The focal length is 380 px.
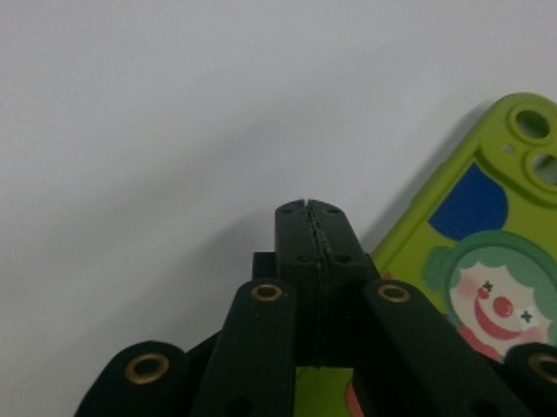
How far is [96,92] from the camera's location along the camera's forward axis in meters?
0.152

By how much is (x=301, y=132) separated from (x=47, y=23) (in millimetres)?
125

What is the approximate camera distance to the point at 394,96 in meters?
0.155

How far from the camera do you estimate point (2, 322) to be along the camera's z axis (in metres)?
0.116

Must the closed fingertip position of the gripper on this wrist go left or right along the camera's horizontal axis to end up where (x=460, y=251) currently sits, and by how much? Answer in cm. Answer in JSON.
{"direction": "right", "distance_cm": 4.8}

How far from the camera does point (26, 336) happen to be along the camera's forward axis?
0.114 metres

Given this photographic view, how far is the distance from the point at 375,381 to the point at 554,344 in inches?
2.94

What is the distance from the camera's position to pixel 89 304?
11.9 centimetres

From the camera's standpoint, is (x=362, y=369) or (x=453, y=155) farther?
(x=453, y=155)

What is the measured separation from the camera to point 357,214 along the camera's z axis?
0.438 ft

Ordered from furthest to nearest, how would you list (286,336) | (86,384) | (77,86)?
1. (77,86)
2. (86,384)
3. (286,336)

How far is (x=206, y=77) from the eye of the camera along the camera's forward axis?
156 mm

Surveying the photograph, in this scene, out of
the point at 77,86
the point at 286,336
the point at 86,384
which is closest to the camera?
the point at 286,336

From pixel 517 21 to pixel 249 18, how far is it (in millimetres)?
123

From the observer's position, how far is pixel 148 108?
14.9 cm

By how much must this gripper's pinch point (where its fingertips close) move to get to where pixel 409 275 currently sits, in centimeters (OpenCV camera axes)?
(3.2, 1.3, 0.1)

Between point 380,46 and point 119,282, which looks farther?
point 380,46

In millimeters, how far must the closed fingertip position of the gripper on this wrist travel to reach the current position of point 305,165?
36

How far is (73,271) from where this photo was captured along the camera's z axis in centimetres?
12.3

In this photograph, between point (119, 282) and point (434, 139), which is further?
point (434, 139)

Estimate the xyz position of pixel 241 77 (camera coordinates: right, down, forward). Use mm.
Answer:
(-16, -55, 157)

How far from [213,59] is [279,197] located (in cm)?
7.0

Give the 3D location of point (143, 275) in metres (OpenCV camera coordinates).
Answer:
(-0.044, 0.022, 0.123)

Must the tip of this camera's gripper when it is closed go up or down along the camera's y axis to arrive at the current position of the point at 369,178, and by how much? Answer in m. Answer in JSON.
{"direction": "up", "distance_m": 0.019}

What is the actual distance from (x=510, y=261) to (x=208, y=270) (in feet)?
0.313

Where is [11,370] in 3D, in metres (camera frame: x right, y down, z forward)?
(-0.080, 0.049, 0.111)

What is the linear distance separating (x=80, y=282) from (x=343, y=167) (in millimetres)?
99
